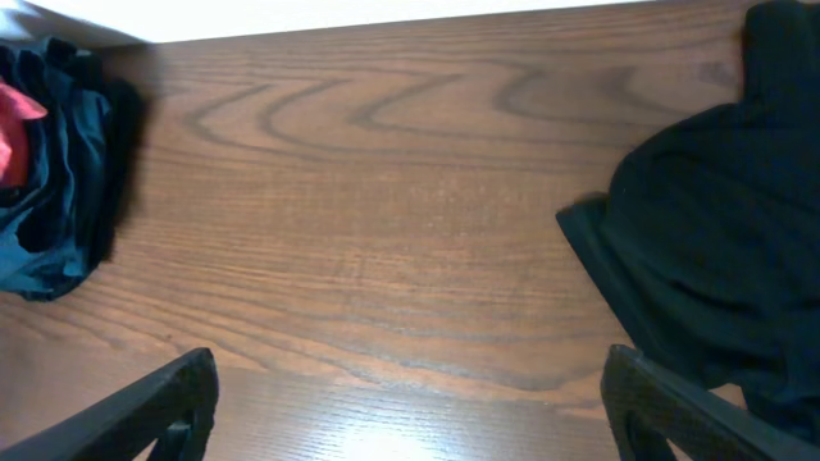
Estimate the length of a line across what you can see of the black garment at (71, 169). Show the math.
True span ≈ 25.4 cm
Endpoints: (71, 45), (71, 288)
Apparent span = 288 − 45 = 243 px
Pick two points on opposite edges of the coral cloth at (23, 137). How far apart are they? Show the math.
True span ≈ 7.9 cm
Endpoints: (23, 95), (23, 183)
Apparent span = 183 − 95 = 88 px
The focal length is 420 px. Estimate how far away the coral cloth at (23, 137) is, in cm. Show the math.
Depth = focal length × true span / apparent span = 420 × 7.9 / 88 = 37.7 cm
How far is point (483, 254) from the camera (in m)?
0.352
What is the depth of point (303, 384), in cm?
36.4
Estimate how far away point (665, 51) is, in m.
0.353
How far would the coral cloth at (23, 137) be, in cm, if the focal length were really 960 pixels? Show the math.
Depth = focal length × true span / apparent span = 960 × 7.9 / 88 = 86.2 cm
